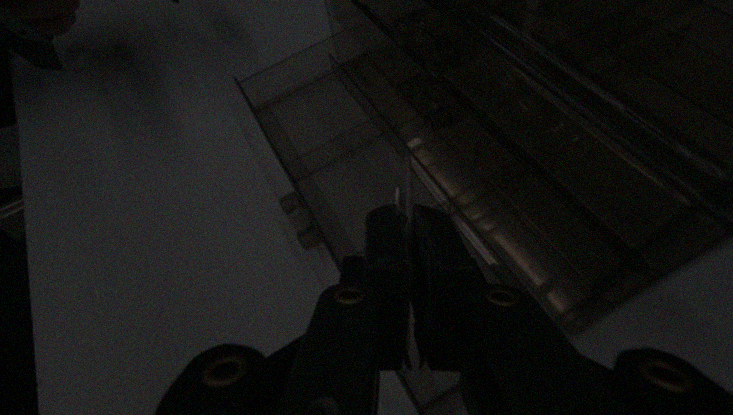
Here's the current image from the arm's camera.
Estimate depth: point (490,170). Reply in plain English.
In camera coordinates, point (490,170) has a depth of 0.168 m.

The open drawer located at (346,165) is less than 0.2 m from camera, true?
No.

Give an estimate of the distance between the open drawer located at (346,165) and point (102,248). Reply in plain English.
Straight-line distance, the open drawer located at (346,165) to point (102,248): 0.159 m.

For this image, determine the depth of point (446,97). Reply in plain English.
The estimated depth of point (446,97) from the camera is 0.168 m.

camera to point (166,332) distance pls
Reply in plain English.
From the lens, point (166,332) is about 0.197 m away.

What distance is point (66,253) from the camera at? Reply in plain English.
Point (66,253) is at a depth of 0.231 m.

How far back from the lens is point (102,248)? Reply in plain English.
Relative to the camera, point (102,248) sits at a depth of 0.230 m.

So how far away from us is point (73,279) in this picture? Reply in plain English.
The estimated depth of point (73,279) from the camera is 0.221 m.

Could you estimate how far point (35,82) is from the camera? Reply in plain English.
Relative to the camera, point (35,82) sits at a depth of 0.327 m.

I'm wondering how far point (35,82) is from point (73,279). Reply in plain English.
As the crow flies, point (73,279) to point (35,82) is 0.219 m.

